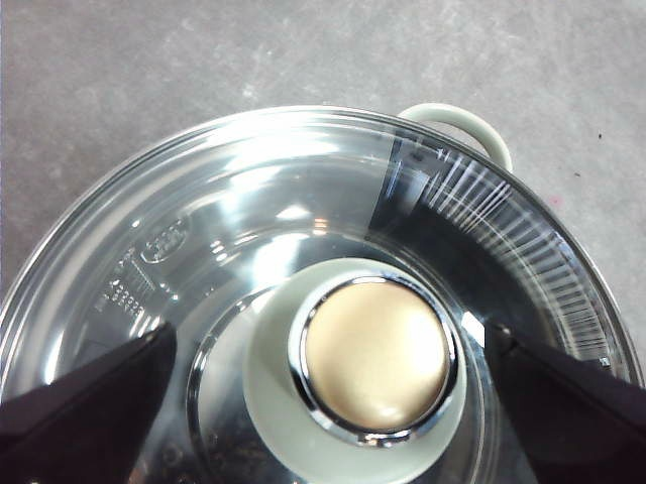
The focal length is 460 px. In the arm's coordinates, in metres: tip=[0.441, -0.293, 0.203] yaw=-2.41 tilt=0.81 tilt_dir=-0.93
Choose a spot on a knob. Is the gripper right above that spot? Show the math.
Knob: pixel (375, 366)
Spot straight below the gripper: (330, 335)
Gap right in the image ~ 0.012 m
Gap up in the image ~ -0.011 m
Image right, in the arm's axes = (cos(yaw), sin(yaw)) = (cos(-2.41), sin(-2.41)) = (-0.744, -0.668)
Image up, in the arm's axes = (-sin(yaw), cos(yaw)) = (0.668, -0.744)
Move = gap right * image right + gap up * image up = 0.012 * (-0.744, -0.668) + (-0.011) * (0.668, -0.744) = (-0.016, 0.000) m
New position = tip + move = (0.441, -0.293) + (-0.016, 0.000) = (0.425, -0.293) m
Length of the move = sqrt((-0.016)**2 + 0.000**2) = 0.016 m
Lined up (within 0.02 m)? 0.016 < 0.02, so yes
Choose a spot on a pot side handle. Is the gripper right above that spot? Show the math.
Pot side handle: pixel (454, 121)
Spot straight below the gripper: (330, 335)
Gap right in the image ~ 0.075 m
Gap up in the image ~ 0.134 m
Image right, in the arm's axes = (cos(yaw), sin(yaw)) = (cos(-2.41), sin(-2.41)) = (-0.744, -0.668)
Image up, in the arm's axes = (-sin(yaw), cos(yaw)) = (0.668, -0.744)
Move = gap right * image right + gap up * image up = 0.075 * (-0.744, -0.668) + 0.134 * (0.668, -0.744) = (0.034, -0.150) m
New position = tip + move = (0.441, -0.293) + (0.034, -0.150) = (0.475, -0.443) m
Length of the move = sqrt(0.034**2 + (-0.150)**2) = 0.154 m
Lined up (within 0.02 m)? 0.154 >= 0.02, so no
